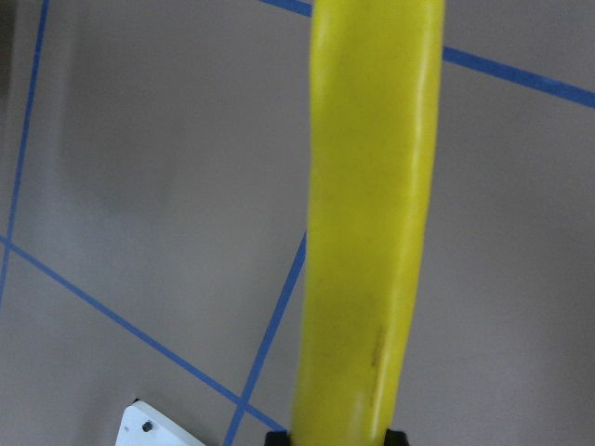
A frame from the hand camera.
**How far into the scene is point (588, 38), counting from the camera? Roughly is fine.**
30cm

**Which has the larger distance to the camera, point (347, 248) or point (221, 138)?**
Point (221, 138)

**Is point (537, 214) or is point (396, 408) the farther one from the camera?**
Point (396, 408)

